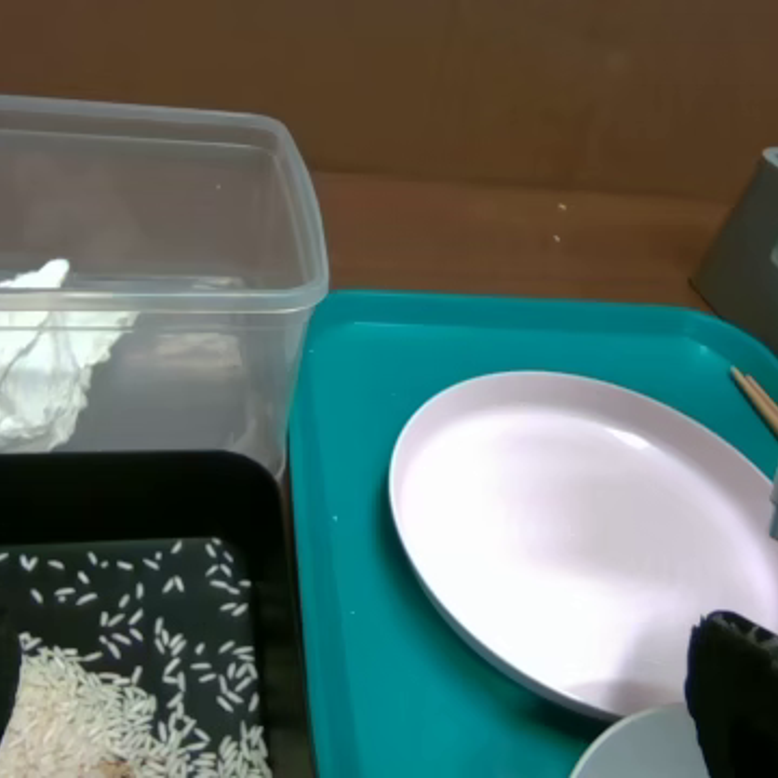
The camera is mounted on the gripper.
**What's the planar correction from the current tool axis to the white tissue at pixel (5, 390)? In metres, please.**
It's 0.129 metres to the left and 0.041 metres down.

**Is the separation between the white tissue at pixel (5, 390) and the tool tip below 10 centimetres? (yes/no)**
No.

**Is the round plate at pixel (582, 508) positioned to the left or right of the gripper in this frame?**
Should be right.

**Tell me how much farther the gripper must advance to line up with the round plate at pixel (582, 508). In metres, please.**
0.199 metres more.

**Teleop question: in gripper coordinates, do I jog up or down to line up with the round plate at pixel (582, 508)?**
To aim directly at the round plate at pixel (582, 508), the end effector must shift, in its own frame, down.

